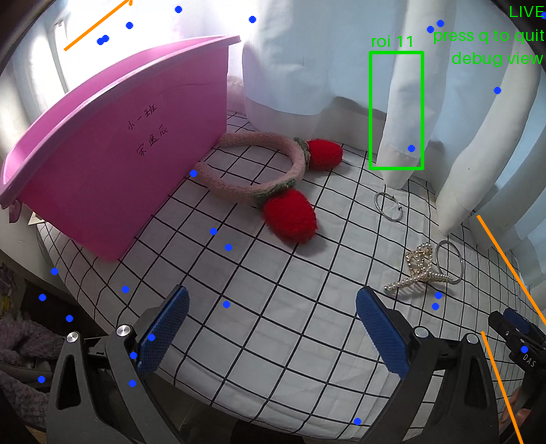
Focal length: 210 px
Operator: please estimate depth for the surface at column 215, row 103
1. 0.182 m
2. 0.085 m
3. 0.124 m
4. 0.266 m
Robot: 4. 0.266 m
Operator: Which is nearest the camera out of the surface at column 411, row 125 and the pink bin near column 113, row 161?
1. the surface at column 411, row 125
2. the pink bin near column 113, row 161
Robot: 2. the pink bin near column 113, row 161
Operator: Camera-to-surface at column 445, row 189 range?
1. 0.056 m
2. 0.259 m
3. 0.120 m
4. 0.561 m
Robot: 2. 0.259 m
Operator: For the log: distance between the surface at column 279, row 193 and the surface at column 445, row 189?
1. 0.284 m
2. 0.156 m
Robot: 1. 0.284 m
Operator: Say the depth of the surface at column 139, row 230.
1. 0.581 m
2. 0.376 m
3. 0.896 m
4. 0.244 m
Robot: 4. 0.244 m
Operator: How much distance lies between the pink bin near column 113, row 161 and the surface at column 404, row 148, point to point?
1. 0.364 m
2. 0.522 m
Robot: 1. 0.364 m
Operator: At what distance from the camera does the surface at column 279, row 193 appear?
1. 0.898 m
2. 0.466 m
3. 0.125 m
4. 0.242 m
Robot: 4. 0.242 m
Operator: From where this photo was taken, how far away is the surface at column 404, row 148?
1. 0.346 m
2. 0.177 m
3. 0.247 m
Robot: 3. 0.247 m
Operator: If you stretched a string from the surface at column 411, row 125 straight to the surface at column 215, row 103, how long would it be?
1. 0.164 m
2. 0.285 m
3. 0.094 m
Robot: 2. 0.285 m
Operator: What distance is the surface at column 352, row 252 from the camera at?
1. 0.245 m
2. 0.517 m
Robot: 1. 0.245 m
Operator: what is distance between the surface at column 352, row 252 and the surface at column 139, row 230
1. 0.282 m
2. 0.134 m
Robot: 1. 0.282 m
